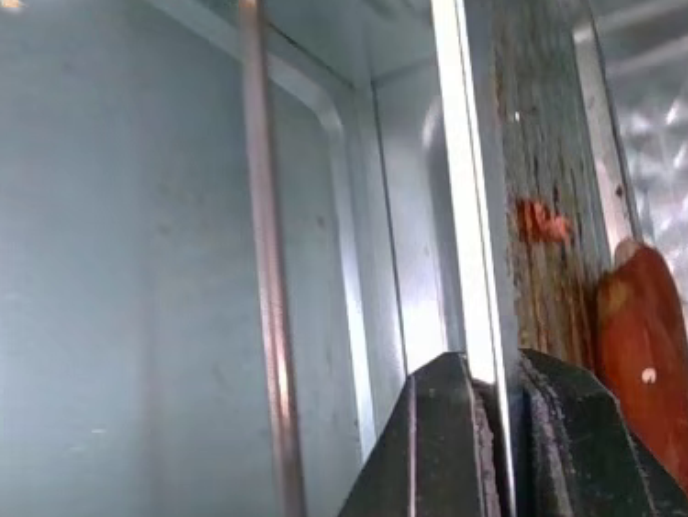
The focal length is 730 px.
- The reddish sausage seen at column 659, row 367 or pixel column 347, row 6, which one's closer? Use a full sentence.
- In the depth comparison of pixel column 347, row 6 and the reddish sausage seen at column 659, row 367, the closer one is the reddish sausage seen at column 659, row 367.
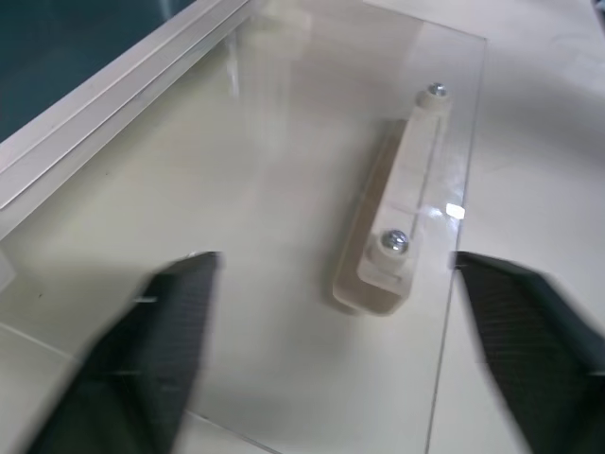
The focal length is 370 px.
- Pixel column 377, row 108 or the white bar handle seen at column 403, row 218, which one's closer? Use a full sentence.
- In the depth comparison of the white bar handle seen at column 403, row 218 and pixel column 377, row 108, the closer one is the white bar handle seen at column 403, row 218.
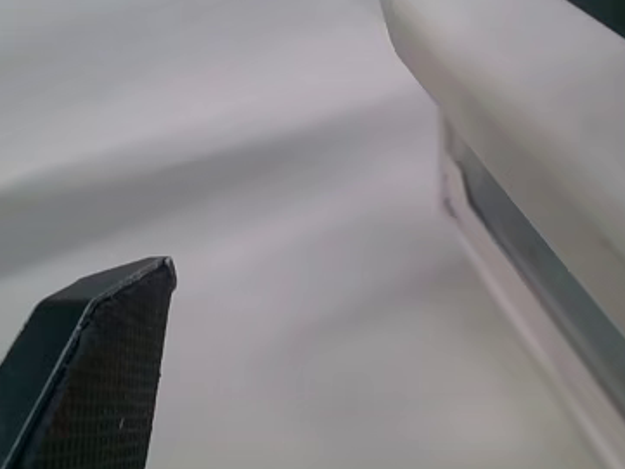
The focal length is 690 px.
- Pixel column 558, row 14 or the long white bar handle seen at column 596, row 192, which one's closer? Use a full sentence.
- In the depth comparison of the long white bar handle seen at column 596, row 192 and pixel column 558, row 14, the closer one is the long white bar handle seen at column 596, row 192.
